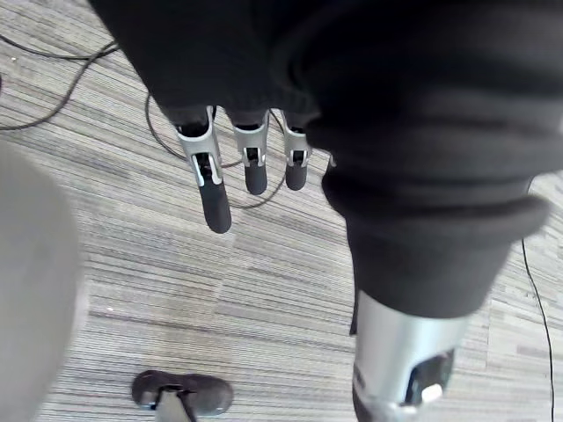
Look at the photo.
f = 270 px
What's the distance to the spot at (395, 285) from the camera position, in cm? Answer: 7 centimetres.
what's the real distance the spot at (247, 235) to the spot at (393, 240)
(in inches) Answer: 21 inches.
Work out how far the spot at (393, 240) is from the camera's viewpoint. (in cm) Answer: 6 centimetres.
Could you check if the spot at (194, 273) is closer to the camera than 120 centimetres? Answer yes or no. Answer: Yes.
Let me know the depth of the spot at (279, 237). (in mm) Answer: 618 millimetres.
